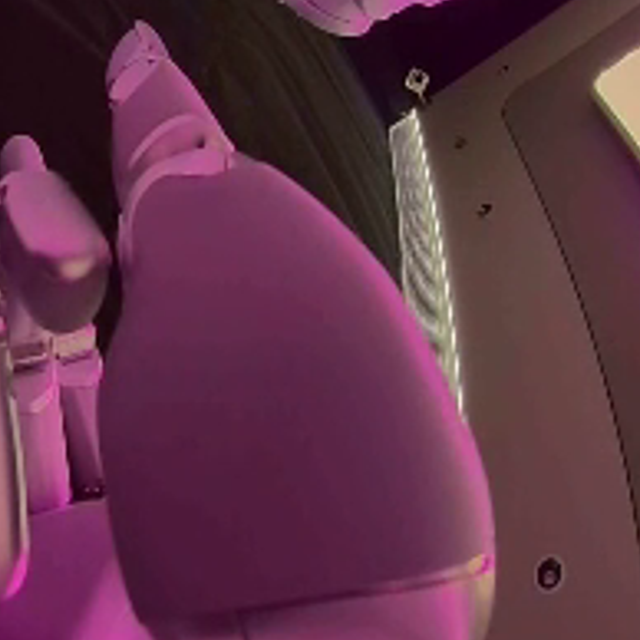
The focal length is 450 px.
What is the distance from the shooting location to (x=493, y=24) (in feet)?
8.439

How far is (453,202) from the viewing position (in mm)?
2182

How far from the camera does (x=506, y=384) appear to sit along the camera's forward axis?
154.9 cm

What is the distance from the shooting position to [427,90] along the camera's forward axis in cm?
278.8

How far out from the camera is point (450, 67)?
8.926 ft

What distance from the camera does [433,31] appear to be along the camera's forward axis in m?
2.607

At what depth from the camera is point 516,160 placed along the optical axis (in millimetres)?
2074
